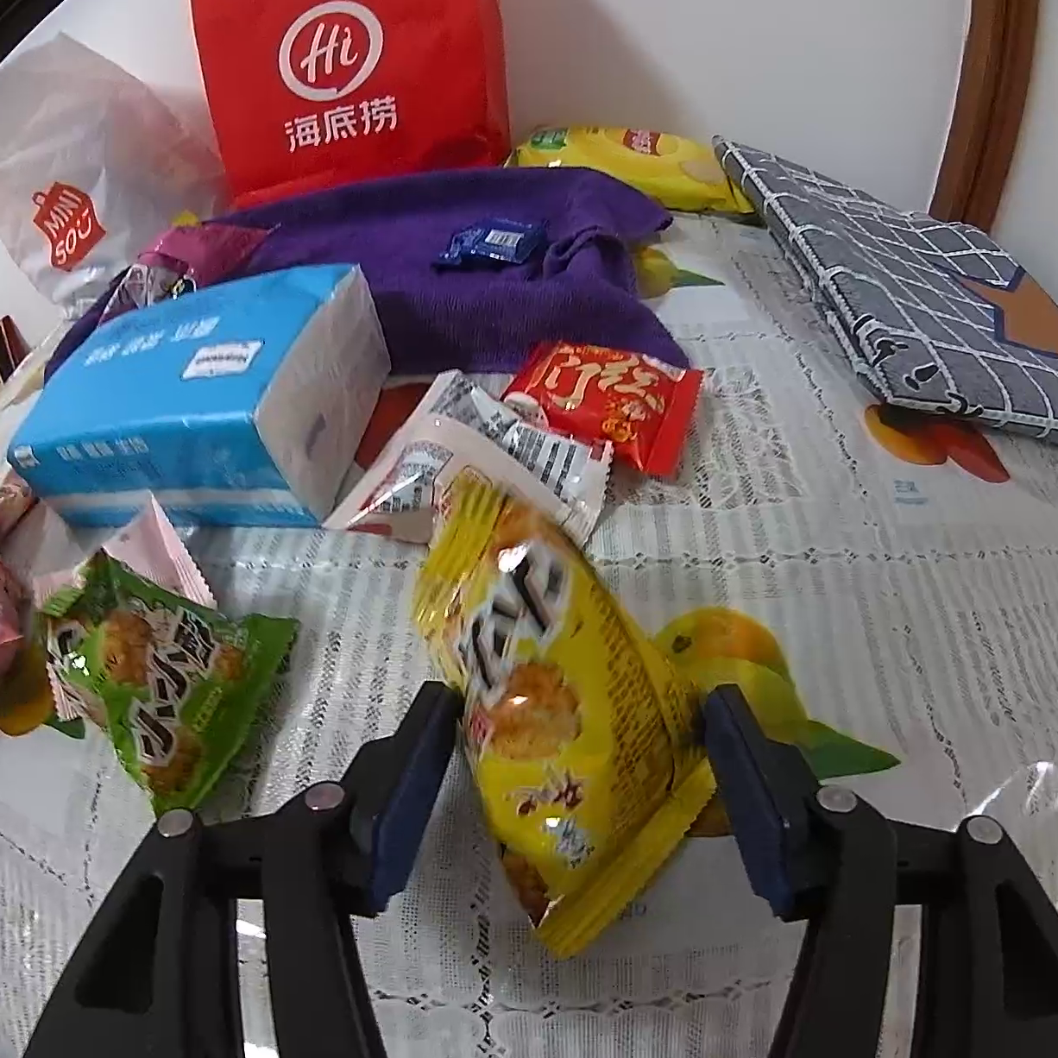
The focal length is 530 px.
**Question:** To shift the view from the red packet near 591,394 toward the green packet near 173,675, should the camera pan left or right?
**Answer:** left

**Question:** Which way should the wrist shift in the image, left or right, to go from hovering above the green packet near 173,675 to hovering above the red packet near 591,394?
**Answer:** right

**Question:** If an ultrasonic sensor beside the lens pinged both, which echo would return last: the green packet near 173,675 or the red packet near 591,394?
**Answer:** the red packet

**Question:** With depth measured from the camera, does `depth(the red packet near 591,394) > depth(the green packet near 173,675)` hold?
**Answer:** yes

